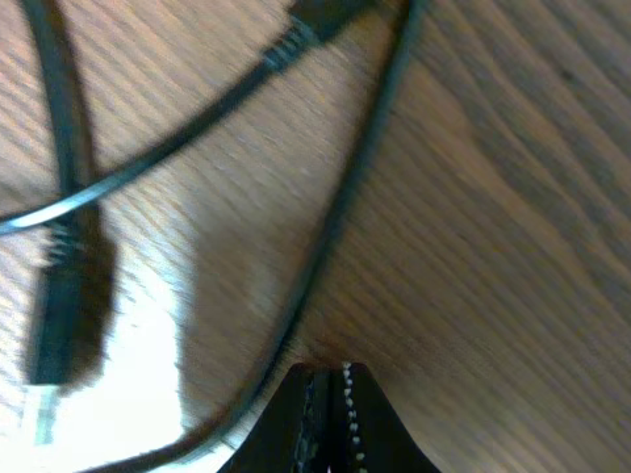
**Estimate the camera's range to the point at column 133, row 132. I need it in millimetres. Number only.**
93

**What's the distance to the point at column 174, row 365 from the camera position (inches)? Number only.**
3.8

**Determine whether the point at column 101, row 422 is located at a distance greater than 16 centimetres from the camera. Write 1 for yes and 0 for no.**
0

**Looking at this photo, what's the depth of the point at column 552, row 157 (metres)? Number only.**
0.097

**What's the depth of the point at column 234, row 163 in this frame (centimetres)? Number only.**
9.5

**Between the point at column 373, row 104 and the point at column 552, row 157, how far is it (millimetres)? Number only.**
43

